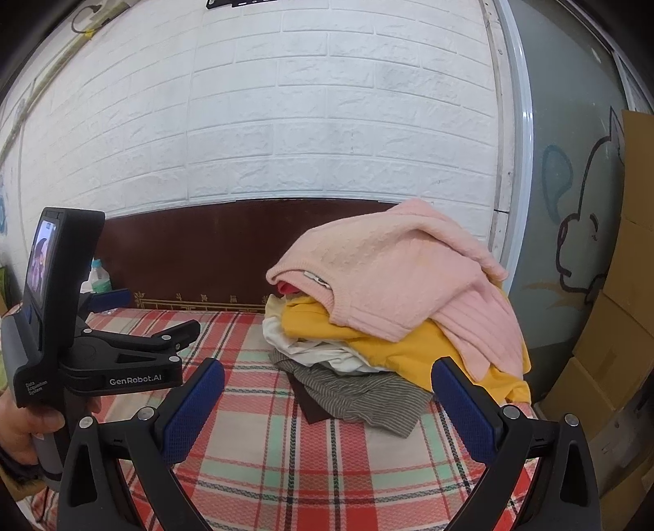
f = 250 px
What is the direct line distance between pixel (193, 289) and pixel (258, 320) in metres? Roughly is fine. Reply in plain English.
The distance of pixel (193, 289) from pixel (258, 320) is about 0.19 meters.
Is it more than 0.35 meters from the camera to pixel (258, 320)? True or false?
True
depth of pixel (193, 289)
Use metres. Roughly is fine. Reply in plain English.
From where the picture was taken, pixel (193, 289) is about 0.54 meters away.
